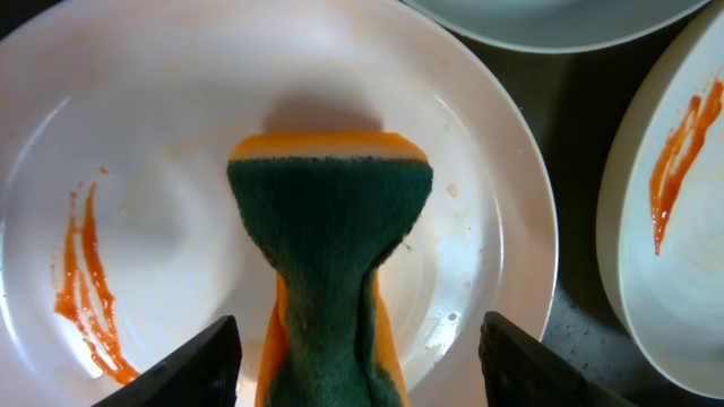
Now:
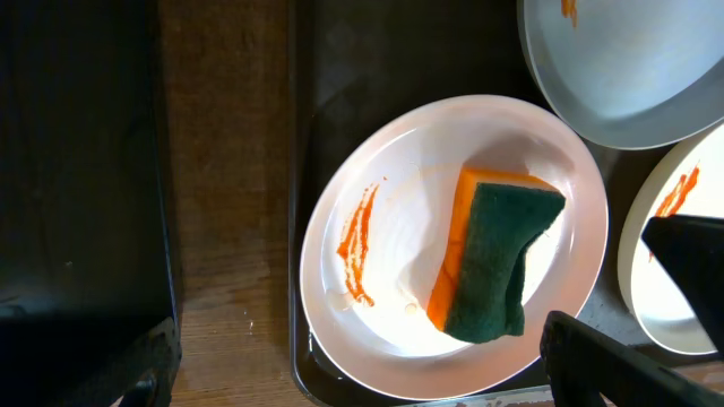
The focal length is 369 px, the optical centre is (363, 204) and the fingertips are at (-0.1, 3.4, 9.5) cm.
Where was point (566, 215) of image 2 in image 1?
[477, 195]
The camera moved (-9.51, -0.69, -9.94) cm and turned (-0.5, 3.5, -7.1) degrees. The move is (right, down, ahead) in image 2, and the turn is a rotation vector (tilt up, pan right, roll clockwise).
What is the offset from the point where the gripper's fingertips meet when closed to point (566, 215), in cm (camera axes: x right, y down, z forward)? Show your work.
Match in image 1: (477, 195)
Lens distortion: small
Corrected for the turn = (477, 195) rotated by (0.5, -3.5, 7.1) degrees = (453, 205)
Disparity in x = 453 - 566 = -113 px
Pixels from centre = 453 - 363 = 90 px
Depth = (focal length · move right - pixels from centre · move ahead) / disparity = (369 · (-9.51) - 90 · (-9.94)) / (-113) = (-3509.19 - (-894.6)) / (-113) = -2614.59 / (-113) = 23.1 cm
Right of the camera = (x - centre x) · depth / focal length = (566 - 363) · 23.1 / 369 = 12.7 cm
Down from the camera = (y - centre y) · depth / focal length = (215 - 204) · 23.1 / 369 = 0.7 cm
From the fingertips = (right, down, depth) - fingertips = (12.7, 0.7, 23.1) - (-0.1, 3.4, 9.5) = (12.8, -2.7, 13.6) cm
Between the fingers? no
